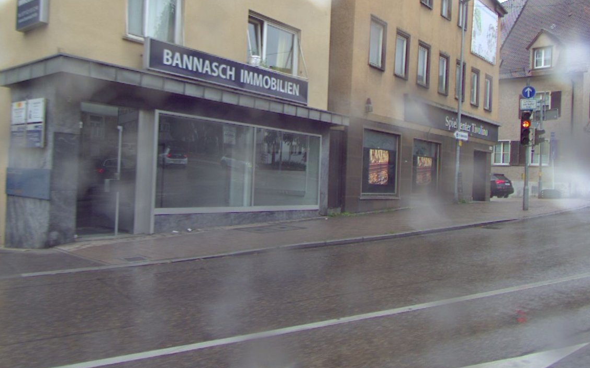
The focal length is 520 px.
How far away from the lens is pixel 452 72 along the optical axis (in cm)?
2235

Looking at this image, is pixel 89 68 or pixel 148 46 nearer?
pixel 89 68

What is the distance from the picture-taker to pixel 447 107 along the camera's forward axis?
21855 mm

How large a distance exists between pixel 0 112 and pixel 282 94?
255 inches

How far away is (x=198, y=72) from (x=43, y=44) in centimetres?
314

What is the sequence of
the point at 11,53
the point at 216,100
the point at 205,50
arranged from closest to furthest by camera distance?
the point at 11,53, the point at 205,50, the point at 216,100

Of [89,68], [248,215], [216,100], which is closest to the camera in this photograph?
[89,68]

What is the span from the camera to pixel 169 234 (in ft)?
33.4

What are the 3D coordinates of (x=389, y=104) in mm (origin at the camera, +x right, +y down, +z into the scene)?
(3189, -2628, 18158)

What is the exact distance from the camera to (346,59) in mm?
16070

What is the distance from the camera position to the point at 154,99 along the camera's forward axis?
10.2m

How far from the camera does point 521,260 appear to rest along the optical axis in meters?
8.43

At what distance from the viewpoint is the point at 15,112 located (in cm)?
899

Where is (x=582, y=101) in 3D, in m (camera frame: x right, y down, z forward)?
(19.09, -5.35, 37.09)

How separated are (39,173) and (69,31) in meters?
2.47

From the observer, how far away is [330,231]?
10.4 m

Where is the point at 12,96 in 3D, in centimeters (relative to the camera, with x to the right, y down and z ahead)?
(-526, -157, 902)

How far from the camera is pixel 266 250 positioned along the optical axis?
890 centimetres

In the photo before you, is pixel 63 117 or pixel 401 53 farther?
pixel 401 53

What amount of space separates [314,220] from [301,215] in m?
1.13

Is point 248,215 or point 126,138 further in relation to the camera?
point 248,215

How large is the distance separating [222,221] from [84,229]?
305 cm

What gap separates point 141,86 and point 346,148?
8.01 m
